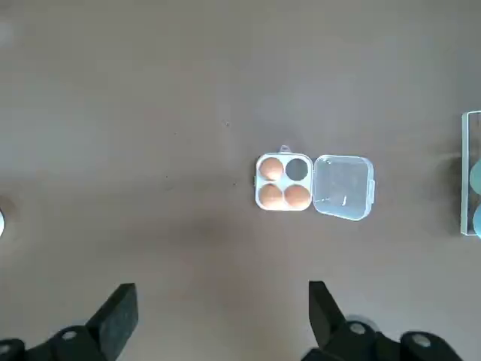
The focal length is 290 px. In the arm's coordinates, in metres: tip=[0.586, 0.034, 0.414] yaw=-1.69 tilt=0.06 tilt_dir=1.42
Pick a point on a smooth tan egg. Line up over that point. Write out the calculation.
Smooth tan egg: pixel (271, 199)
Where the gripper would land: (249, 186)
Error right in the picture ≈ 0.041 m
Error up in the picture ≈ -0.019 m
Picture right, in the arm's axes = (cos(yaw), sin(yaw)) = (cos(-1.69), sin(-1.69)) = (-0.119, -0.993)
Picture up, in the arm's axes = (-sin(yaw), cos(yaw)) = (0.993, -0.119)
Move = error right * picture right + error up * picture up = 0.041 * (-0.119, -0.993) + (-0.019) * (0.993, -0.119) = (-0.024, -0.038) m
Target = tip + move = (0.586, 0.034) + (-0.024, -0.038) = (0.562, -0.004) m
Length of the move = sqrt((-0.024)^2 + (-0.038)^2) = 0.045 m
Lined up already (within 0.02 m)? 0.045 >= 0.02, so no
